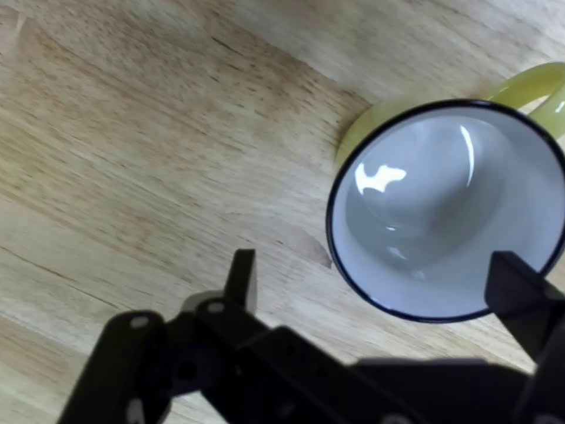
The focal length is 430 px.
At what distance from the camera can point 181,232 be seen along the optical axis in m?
0.279

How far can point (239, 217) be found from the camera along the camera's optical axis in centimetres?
27.2

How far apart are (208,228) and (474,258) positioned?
157 millimetres

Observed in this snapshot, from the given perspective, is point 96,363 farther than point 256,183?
No

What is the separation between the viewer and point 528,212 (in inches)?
7.33

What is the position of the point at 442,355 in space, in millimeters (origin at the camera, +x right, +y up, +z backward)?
(111, -99, -296)

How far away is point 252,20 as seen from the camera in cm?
23.1

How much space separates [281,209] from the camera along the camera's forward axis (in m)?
0.268

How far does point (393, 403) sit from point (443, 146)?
194mm

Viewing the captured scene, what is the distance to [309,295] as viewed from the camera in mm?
288

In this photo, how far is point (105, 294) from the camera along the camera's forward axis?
0.301 meters

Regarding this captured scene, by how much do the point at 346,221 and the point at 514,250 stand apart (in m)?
0.076

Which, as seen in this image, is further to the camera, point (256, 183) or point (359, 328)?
point (359, 328)

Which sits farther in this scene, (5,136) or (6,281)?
(6,281)

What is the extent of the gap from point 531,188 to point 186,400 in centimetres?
27.8

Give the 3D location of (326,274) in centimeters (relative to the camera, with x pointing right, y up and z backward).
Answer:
(2.9, -4.1, -28.1)

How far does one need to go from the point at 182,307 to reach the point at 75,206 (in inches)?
3.77

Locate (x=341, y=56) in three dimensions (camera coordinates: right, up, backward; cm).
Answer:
(3.2, 8.4, -23.3)

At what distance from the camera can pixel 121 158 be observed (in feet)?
0.870

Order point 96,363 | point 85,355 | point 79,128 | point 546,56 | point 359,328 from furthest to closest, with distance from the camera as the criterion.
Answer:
point 85,355, point 359,328, point 79,128, point 546,56, point 96,363

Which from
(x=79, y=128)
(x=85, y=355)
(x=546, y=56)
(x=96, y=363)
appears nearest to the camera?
(x=96, y=363)

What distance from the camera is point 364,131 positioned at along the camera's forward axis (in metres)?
0.216

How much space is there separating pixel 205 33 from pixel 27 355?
0.268m
